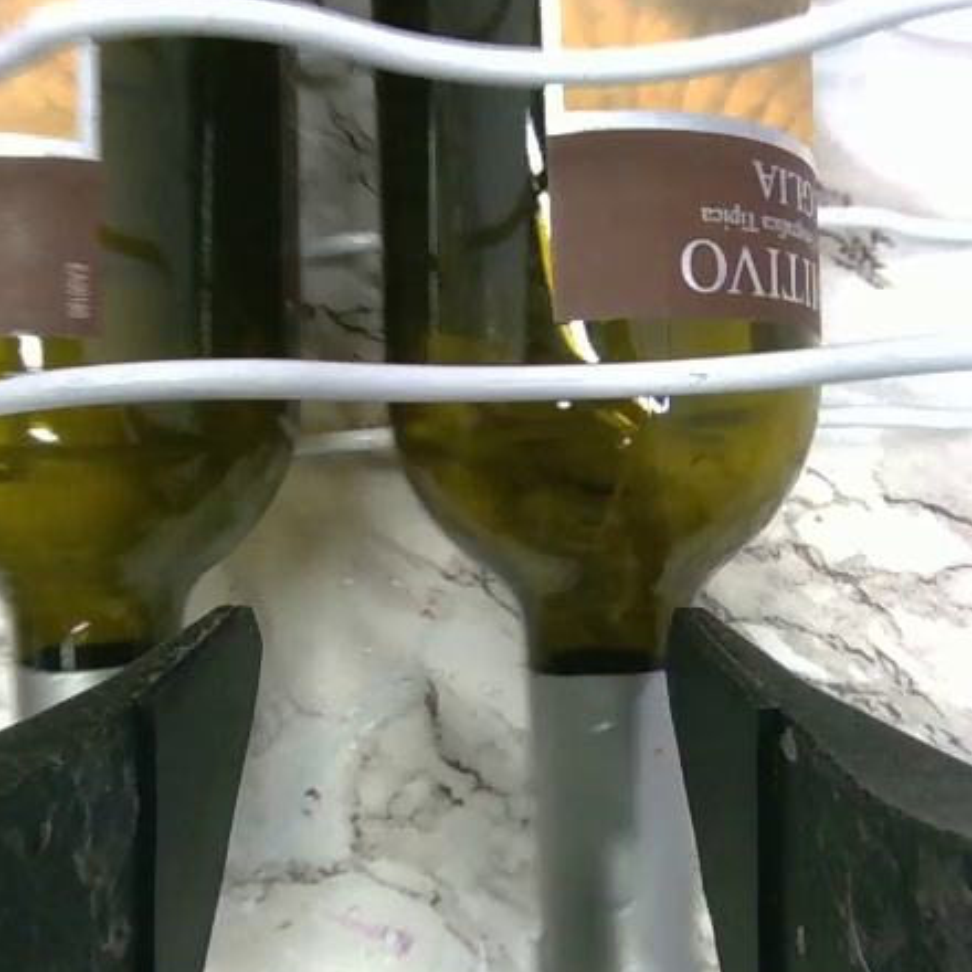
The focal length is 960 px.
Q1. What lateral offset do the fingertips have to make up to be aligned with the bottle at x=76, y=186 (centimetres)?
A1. left 5.6

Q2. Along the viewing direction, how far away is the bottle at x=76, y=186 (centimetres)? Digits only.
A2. 13.8

